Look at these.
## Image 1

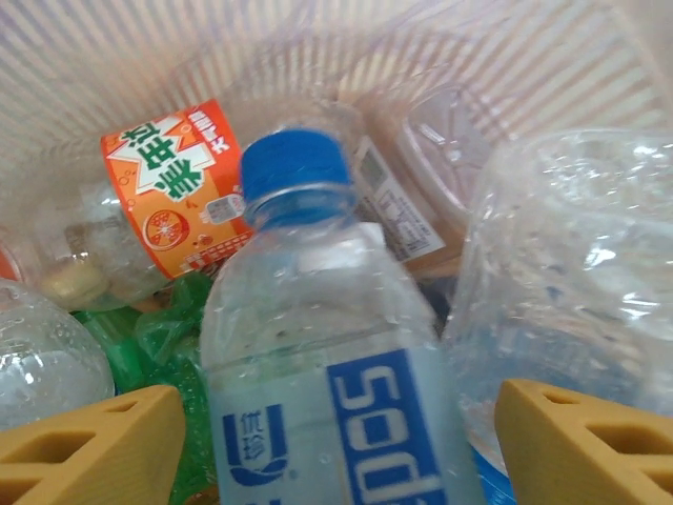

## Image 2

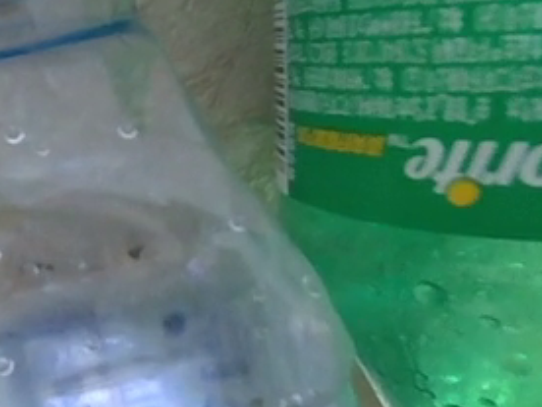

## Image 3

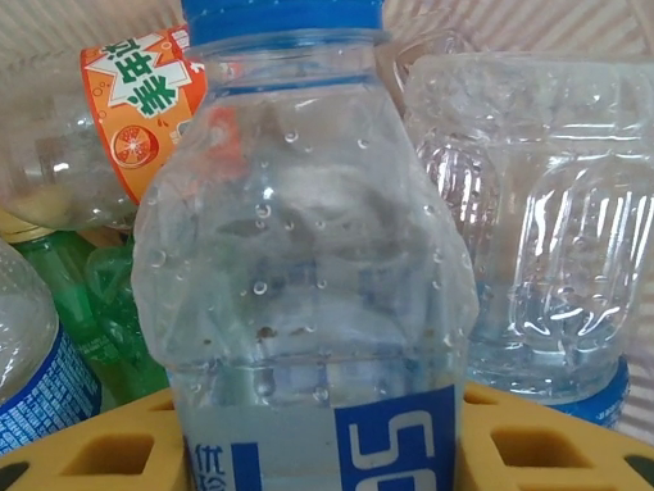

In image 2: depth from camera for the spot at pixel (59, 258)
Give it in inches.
About 2.6 inches from the camera.
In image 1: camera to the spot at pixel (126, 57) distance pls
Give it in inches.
7.8 inches.
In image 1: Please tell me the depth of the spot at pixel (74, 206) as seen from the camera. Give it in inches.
Roughly 7.4 inches.
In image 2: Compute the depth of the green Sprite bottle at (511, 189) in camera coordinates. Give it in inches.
I'd say 2.7 inches.
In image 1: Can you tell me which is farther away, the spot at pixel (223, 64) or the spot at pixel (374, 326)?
The spot at pixel (223, 64), I'd say.
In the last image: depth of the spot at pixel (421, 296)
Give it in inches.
Maybe 2.5 inches.
